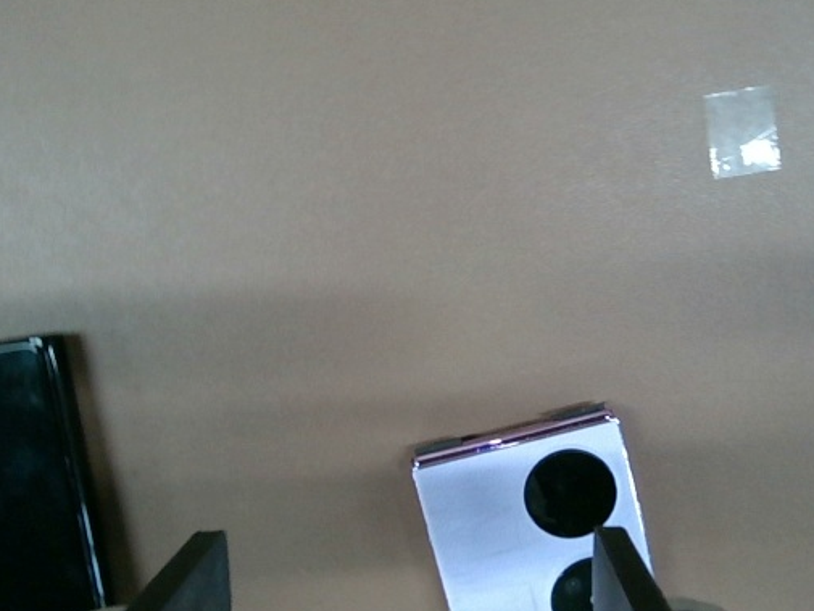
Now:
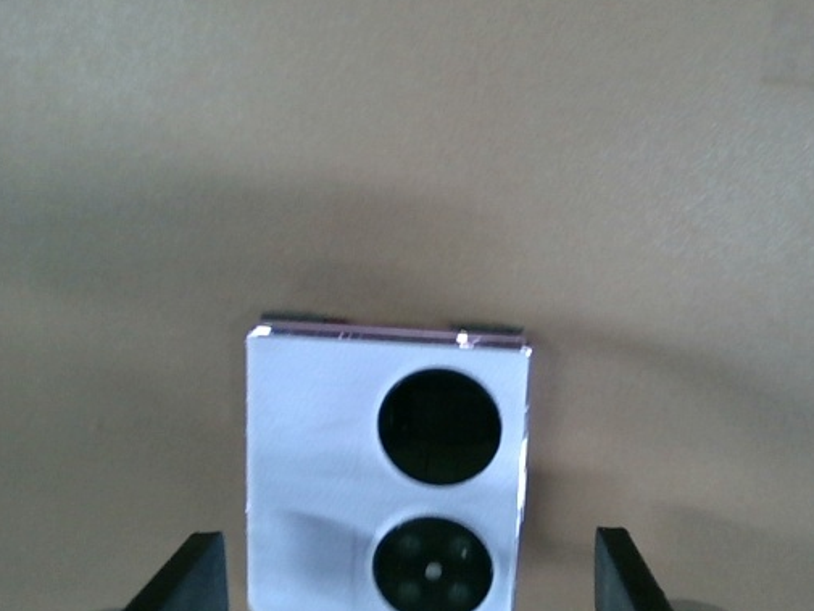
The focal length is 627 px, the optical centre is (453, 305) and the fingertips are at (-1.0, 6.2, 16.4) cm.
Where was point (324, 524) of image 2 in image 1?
[507, 591]
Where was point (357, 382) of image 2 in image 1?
[502, 480]
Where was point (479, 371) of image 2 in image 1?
[586, 444]
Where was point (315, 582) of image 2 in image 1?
out of view
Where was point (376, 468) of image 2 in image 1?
[533, 537]
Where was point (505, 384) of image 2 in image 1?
[607, 447]
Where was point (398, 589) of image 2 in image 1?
out of view
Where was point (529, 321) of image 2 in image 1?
[605, 394]
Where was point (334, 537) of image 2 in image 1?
[517, 598]
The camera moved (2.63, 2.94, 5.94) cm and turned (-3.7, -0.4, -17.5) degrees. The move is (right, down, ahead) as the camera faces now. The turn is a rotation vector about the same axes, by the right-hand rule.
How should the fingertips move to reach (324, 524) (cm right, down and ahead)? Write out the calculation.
In image 1: (507, 591)
Lens distortion: small
With the camera's turn undone = (507, 591) rotated by (3.7, 0.4, 17.5) degrees = (430, 548)
Shift in x = 430 - 324 = 106 px
Pixels from centre = 430 - 453 = -23 px
Depth = (focal length * move right - pixels from centre * move ahead) / shift = (627 * 2.63 - (-23) * 5.94) / 106 = (1649.01 - (-136.62)) / 106 = 1785.63 / 106 = 16.8 cm
Right of the camera = (x - centre x) * depth / focal length = (324 - 453) * 16.8 / 627 = -3.5 cm
Down from the camera = (y - centre y) * depth / focal length = (524 - 305) * 16.8 / 627 = 5.9 cm
From the fingertips = (right, down, depth) - fingertips = (-3.5, 5.9, 16.8) - (-1.0, 6.2, 16.4) = (-2.5, -0.3, 0.4) cm
If I closed now, would that point be between the fingertips? maybe
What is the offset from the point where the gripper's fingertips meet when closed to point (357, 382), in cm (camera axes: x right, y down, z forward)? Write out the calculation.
In image 1: (502, 480)
Lens distortion: small
With the camera's turn undone = (502, 480) rotated by (3.7, 0.4, 17.5) degrees = (458, 445)
Shift in x = 458 - 357 = 101 px
Pixels from centre = 458 - 453 = 5 px
Depth = (focal length * move right - pixels from centre * move ahead) / shift = (627 * 2.63 - 5 * 5.94) / 101 = (1649.01 - 29.7) / 101 = 1619.31 / 101 = 16.0 cm
Right of the camera = (x - centre x) * depth / focal length = (357 - 453) * 16.0 / 627 = -2.4 cm
Down from the camera = (y - centre y) * depth / focal length = (382 - 305) * 16.0 / 627 = 2.0 cm
From the fingertips = (right, down, depth) - fingertips = (-2.4, 2.0, 16.0) - (-1.0, 6.2, 16.4) = (-1.4, -4.2, -0.4) cm
If I closed now, would that point be between the fingertips? no
